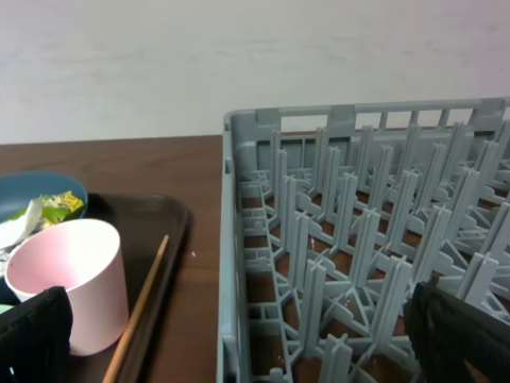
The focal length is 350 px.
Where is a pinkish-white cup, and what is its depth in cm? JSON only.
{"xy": [69, 256], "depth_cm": 27.4}
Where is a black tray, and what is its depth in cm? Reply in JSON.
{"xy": [147, 217], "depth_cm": 41.4}
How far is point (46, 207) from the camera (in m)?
0.352
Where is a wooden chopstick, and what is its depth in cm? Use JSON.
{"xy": [123, 344], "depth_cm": 26.6}
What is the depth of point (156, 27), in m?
0.526
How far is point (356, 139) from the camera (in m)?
0.447
